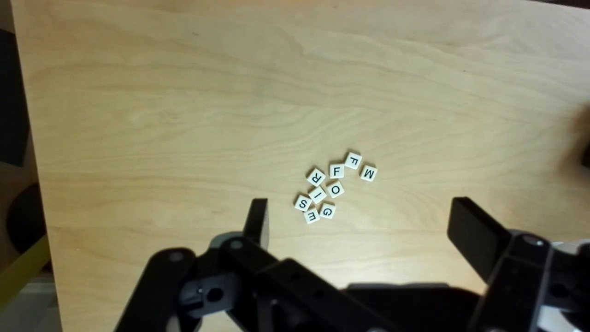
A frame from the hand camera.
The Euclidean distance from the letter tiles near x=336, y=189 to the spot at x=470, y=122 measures 7.8 in.
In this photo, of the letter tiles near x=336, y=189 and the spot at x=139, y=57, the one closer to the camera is the spot at x=139, y=57.
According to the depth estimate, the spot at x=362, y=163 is 17.6 in from the camera.
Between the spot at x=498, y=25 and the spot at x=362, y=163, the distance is 9.2 in.
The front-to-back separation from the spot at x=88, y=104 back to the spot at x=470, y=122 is 3.0 in.
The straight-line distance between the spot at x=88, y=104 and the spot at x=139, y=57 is 3.1 in.
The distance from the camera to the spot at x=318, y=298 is 3.3 in.
